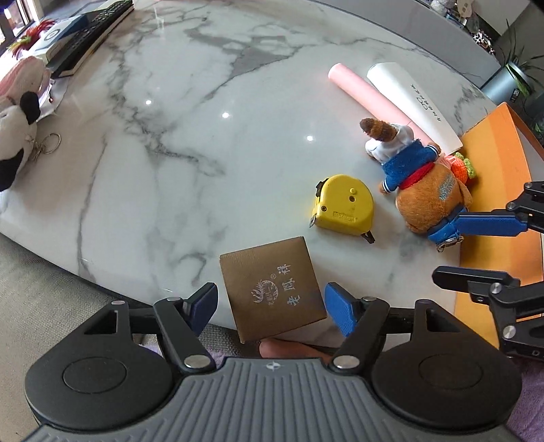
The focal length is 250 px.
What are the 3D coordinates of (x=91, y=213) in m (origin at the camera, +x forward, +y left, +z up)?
(0.170, 0.153, 0.006)

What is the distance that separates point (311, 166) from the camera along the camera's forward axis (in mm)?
218

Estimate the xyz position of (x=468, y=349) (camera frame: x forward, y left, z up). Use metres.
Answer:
(0.050, -0.058, -0.038)

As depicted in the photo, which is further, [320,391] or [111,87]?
[111,87]

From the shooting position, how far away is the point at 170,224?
181 millimetres

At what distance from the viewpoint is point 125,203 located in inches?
7.05

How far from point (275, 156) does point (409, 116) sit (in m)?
0.181

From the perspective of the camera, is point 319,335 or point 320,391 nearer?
point 320,391

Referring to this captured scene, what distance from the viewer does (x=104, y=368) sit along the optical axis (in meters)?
0.046

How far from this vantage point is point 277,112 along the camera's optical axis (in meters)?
0.230

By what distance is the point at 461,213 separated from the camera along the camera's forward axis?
0.553ft

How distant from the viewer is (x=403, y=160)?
18.8cm

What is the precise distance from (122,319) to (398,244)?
21.9 cm

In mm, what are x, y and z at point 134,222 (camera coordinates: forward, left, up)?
(176, 110, -1)

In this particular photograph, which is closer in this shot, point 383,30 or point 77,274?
point 77,274

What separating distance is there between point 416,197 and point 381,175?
0.050 metres

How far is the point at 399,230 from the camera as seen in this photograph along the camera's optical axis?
0.215 m

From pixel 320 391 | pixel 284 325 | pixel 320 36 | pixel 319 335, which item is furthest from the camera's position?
pixel 320 36

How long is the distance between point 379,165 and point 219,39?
252 mm

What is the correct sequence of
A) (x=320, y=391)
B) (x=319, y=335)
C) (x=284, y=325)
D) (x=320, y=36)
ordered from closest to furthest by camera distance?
(x=320, y=391), (x=284, y=325), (x=319, y=335), (x=320, y=36)

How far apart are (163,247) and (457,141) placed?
340mm

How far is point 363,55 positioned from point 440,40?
1302mm

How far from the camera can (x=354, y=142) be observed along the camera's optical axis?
0.235 meters
